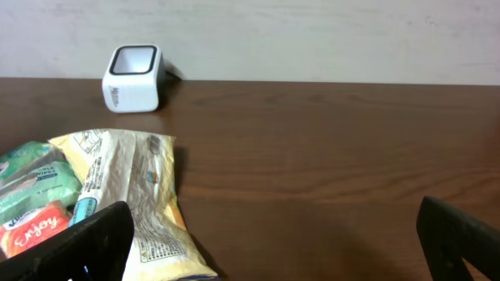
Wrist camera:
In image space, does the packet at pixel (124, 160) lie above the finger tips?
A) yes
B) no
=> A
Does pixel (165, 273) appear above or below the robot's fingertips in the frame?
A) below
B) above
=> A
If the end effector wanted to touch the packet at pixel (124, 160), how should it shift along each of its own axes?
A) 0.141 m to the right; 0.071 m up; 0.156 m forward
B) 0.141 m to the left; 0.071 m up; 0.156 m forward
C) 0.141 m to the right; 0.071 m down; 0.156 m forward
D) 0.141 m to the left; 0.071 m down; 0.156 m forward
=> D
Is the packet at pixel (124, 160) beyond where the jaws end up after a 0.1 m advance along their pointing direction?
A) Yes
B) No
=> A
